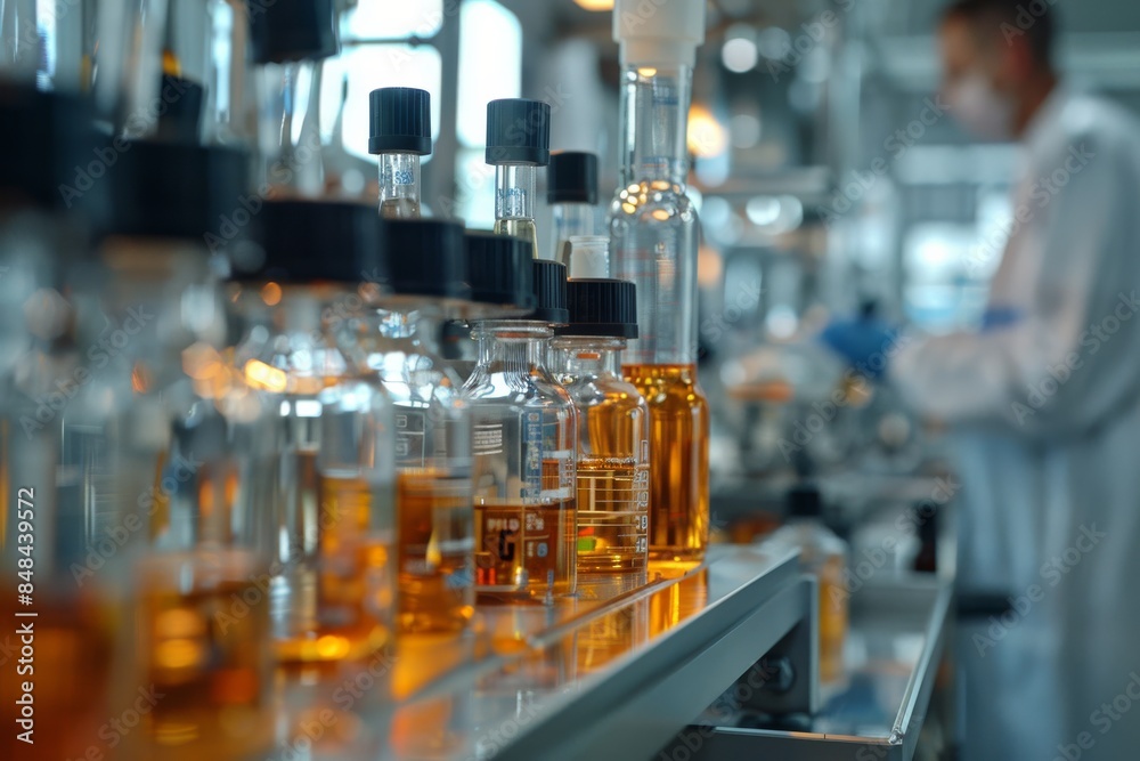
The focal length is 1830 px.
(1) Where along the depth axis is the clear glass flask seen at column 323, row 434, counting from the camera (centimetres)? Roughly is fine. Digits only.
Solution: 59
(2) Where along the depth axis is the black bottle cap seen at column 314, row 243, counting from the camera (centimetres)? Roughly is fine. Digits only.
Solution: 56
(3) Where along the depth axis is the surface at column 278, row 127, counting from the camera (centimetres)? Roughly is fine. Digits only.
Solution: 64
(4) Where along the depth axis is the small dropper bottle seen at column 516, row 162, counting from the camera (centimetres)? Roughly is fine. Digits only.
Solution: 73
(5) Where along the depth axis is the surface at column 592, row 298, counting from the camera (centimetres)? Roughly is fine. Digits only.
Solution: 75
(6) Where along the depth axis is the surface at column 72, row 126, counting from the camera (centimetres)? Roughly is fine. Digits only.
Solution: 51
